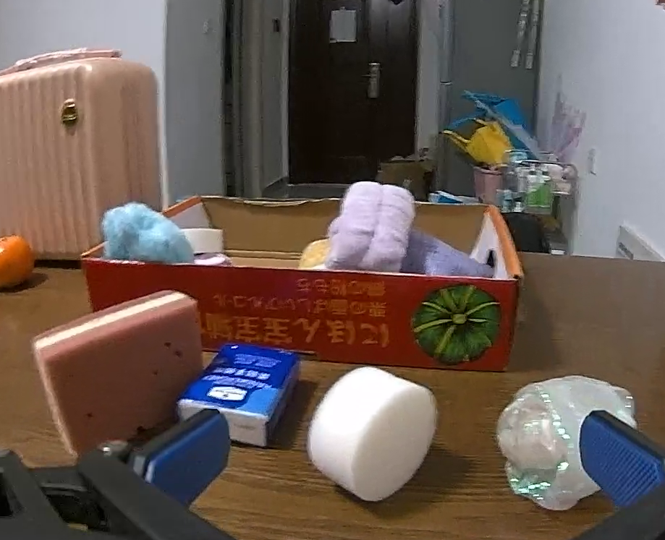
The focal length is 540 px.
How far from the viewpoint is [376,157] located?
4818 millimetres

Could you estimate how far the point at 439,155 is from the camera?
3086 mm

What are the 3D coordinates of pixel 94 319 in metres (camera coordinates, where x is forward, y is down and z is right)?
(0.284, 0.027, -0.136)

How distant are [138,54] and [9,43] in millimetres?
1011

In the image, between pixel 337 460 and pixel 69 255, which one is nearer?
pixel 337 460

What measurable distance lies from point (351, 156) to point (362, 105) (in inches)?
19.05

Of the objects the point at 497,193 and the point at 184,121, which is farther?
the point at 184,121

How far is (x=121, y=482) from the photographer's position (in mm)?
78

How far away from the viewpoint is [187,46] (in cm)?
287.2

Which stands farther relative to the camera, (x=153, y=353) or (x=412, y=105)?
(x=412, y=105)

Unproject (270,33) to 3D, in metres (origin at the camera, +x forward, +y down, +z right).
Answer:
(4.267, -2.003, -0.569)

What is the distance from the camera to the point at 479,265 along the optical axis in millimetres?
438

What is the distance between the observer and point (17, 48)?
2.702 meters

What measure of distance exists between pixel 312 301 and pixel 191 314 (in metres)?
0.087

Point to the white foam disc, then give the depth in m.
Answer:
(373,431), 0.227 m

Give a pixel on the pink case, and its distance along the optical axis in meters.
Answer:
[51, 150], 0.541 meters

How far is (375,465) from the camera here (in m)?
0.229

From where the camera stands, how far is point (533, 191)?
6.055 feet

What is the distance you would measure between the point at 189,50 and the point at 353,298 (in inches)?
117.45
